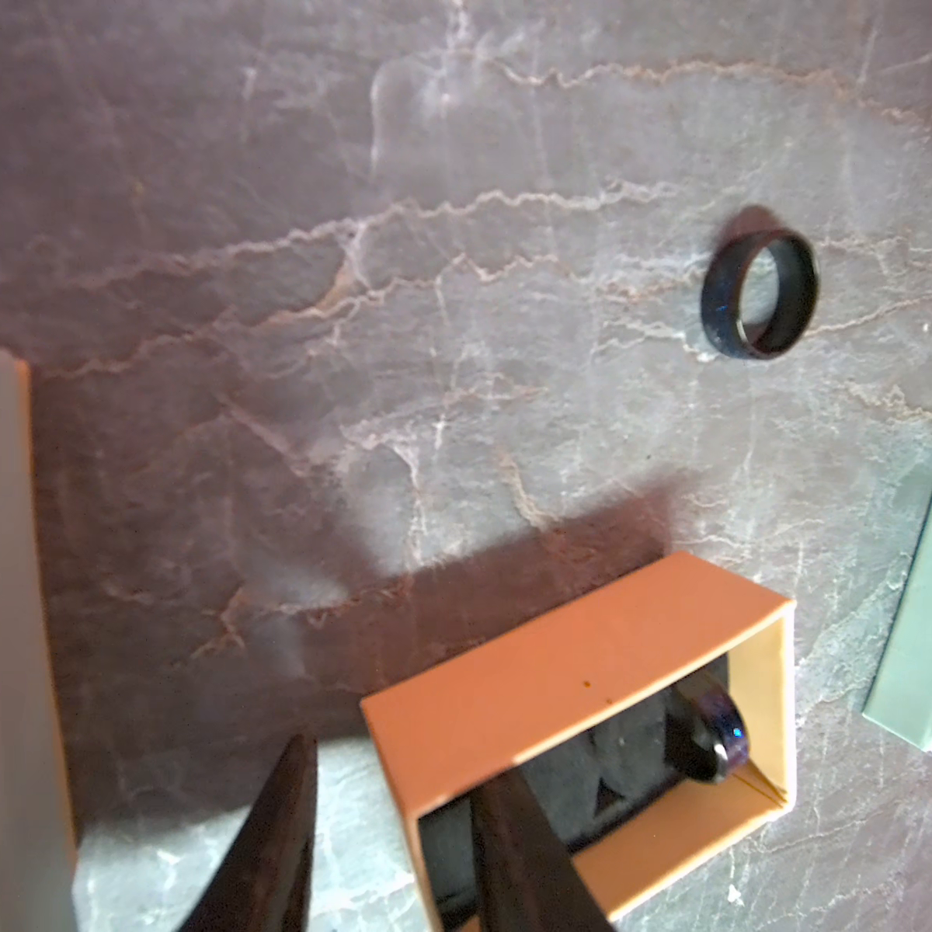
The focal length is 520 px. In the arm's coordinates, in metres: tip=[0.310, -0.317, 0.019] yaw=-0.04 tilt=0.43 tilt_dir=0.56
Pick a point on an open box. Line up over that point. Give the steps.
Open box: at (581, 647)
Spot straight below the gripper: (394, 758)
Gap right in the picture: about 0.033 m
Gap up in the picture: about 0.018 m
Picture right, in the arm's axes = (cos(yaw), sin(yaw)) = (cos(-0.04), sin(-0.04)) = (0.999, -0.040)
Picture up, in the arm's axes = (-sin(yaw), cos(yaw)) = (0.040, 0.999)
Move = gap right * picture right + gap up * picture up = 0.033 * (0.999, -0.040) + 0.018 * (0.040, 0.999) = (0.034, 0.017) m
Target = tip + move = (0.310, -0.317) + (0.034, 0.017) = (0.344, -0.300) m
Distance to move = sqrt(0.034^2 + 0.017^2) = 0.038 m
Lined up already (within 0.02 m)? 0.038 >= 0.02, so no
